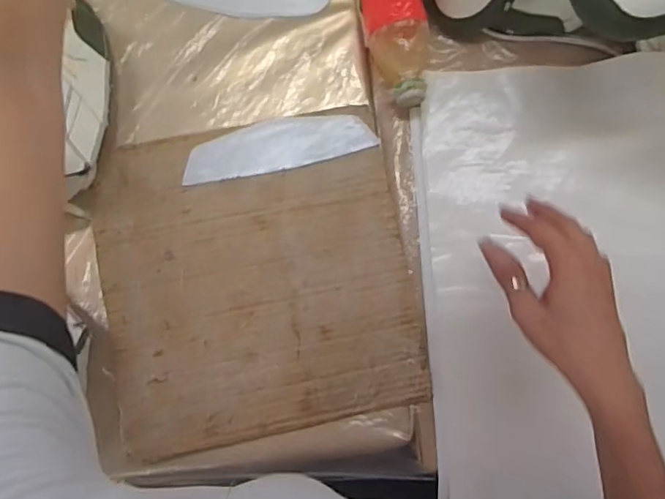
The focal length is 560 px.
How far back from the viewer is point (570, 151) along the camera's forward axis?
0.54 meters

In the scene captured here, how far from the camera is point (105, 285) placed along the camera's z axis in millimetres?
506

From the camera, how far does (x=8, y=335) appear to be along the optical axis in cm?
23.1

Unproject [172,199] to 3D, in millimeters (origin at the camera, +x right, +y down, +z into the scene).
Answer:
(-150, -47, 525)

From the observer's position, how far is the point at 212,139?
534mm

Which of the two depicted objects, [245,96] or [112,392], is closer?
[112,392]

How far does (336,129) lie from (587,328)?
11.36 inches

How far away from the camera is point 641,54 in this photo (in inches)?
19.95

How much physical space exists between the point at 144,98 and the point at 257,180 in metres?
0.14

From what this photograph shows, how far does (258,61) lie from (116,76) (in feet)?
0.46

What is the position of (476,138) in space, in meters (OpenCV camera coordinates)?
(0.136, -0.105, 0.532)

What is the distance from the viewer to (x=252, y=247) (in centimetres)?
51.6

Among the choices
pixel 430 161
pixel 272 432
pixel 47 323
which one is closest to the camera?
pixel 47 323

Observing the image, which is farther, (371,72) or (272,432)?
(371,72)

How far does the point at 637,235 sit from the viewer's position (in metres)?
0.54

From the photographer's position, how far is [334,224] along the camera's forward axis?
1.709 ft

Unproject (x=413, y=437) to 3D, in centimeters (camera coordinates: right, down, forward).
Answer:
(7.1, 16.5, 49.3)

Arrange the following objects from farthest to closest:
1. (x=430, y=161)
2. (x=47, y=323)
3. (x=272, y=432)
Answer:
(x=430, y=161), (x=272, y=432), (x=47, y=323)

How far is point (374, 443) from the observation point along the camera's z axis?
19.32 inches

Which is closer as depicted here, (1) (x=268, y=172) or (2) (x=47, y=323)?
(2) (x=47, y=323)

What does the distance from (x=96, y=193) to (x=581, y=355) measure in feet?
1.41

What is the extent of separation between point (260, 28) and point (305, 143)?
127 millimetres

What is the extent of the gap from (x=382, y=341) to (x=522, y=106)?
262mm
